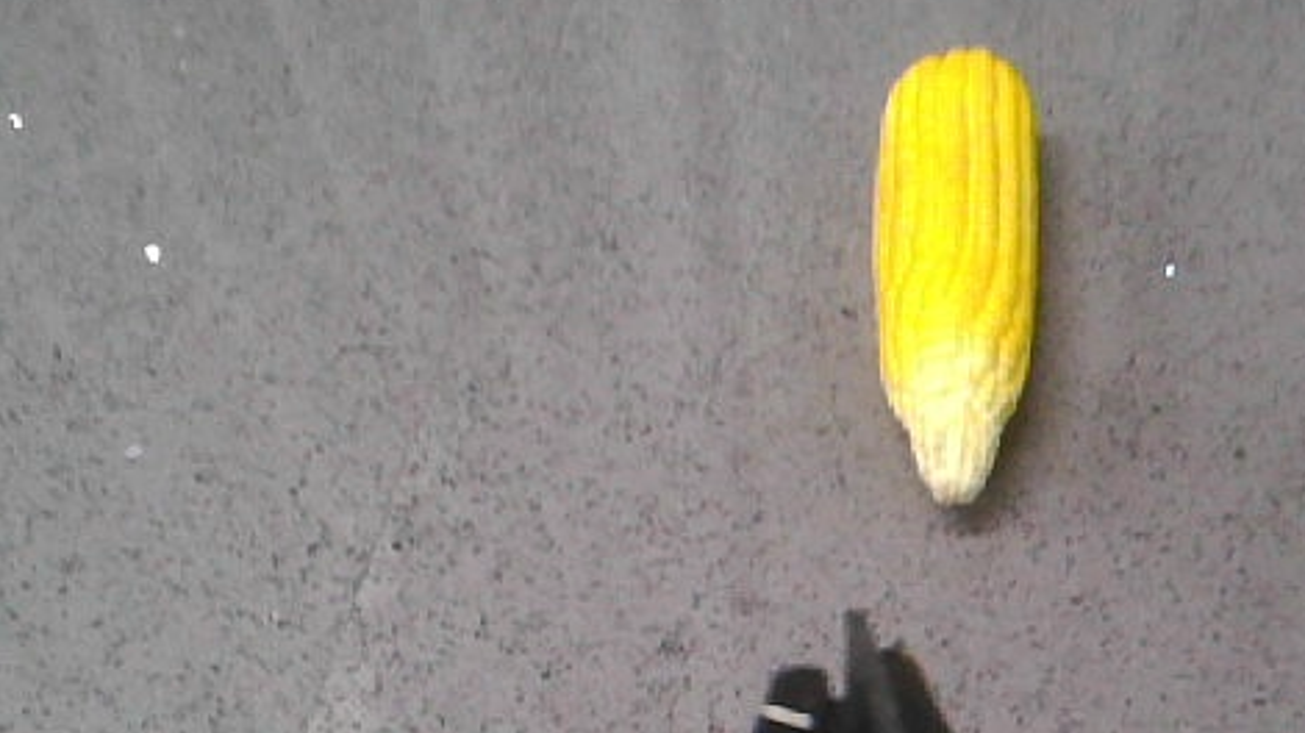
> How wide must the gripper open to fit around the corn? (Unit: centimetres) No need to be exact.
5
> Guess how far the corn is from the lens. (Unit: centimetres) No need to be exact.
40
